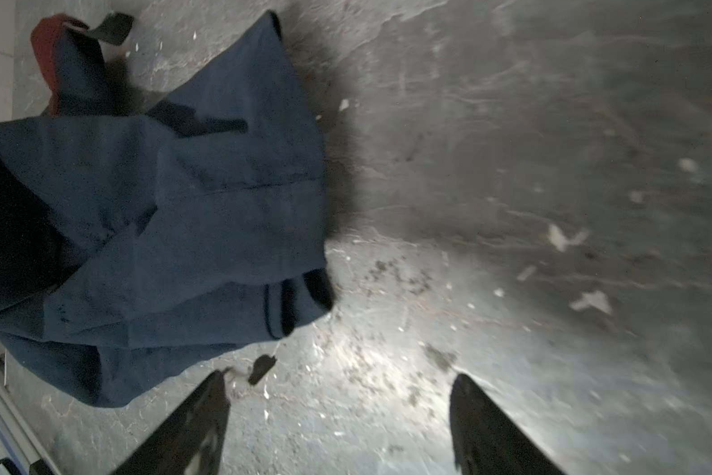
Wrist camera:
side shift to align with the navy cloth at x=126, y=240:
13.9 cm left
